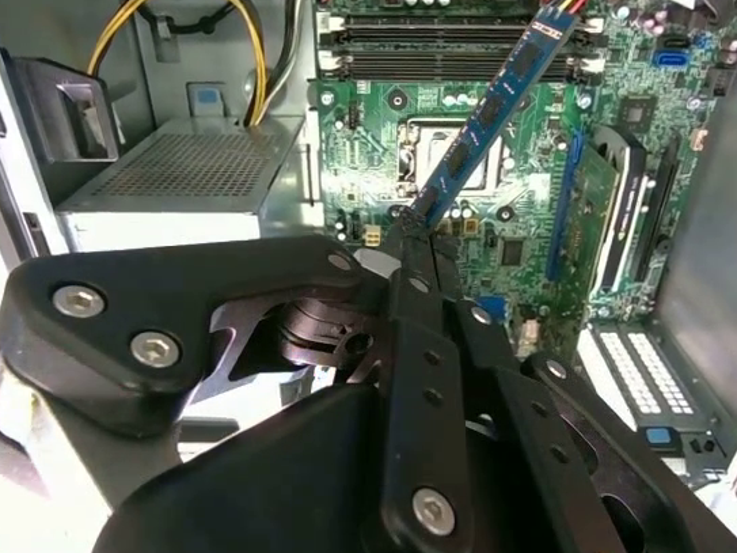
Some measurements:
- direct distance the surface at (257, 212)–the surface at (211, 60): 6.4 inches
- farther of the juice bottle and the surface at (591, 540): Can't see any juice bottle
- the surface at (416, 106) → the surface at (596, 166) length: 4.4 inches
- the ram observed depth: 6.7 inches
